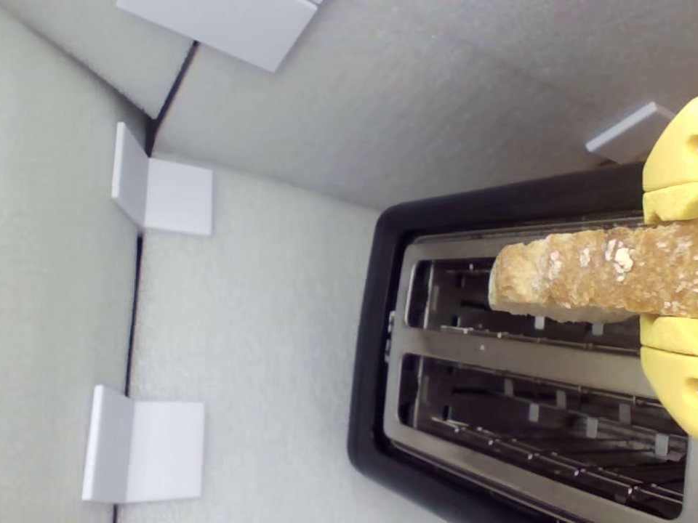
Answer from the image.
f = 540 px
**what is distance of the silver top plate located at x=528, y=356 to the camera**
32.2cm

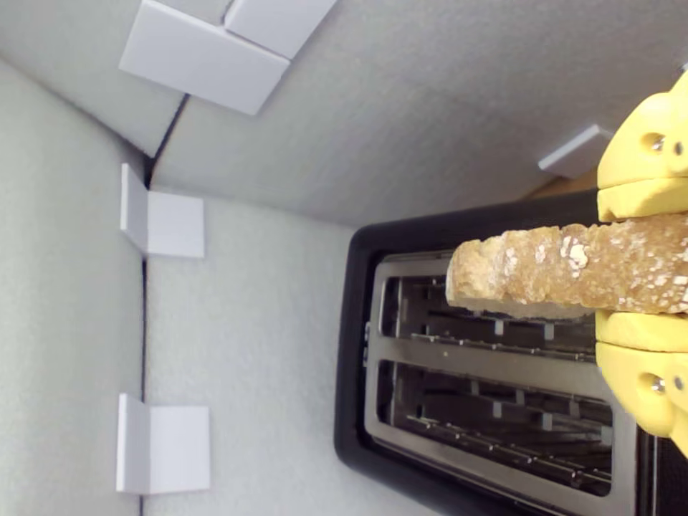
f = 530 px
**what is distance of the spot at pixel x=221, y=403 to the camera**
51.5cm

